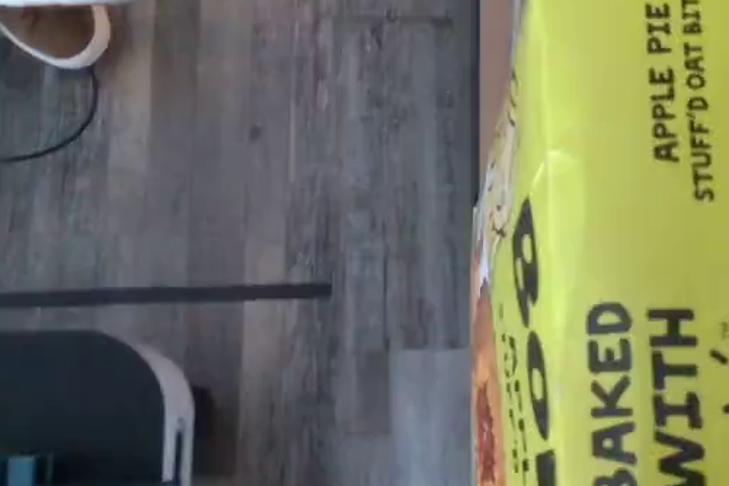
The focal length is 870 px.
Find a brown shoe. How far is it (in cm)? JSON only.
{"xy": [69, 38], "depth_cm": 105.2}
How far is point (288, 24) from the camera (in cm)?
112.2
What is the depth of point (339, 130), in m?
1.095
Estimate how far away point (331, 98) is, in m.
1.103
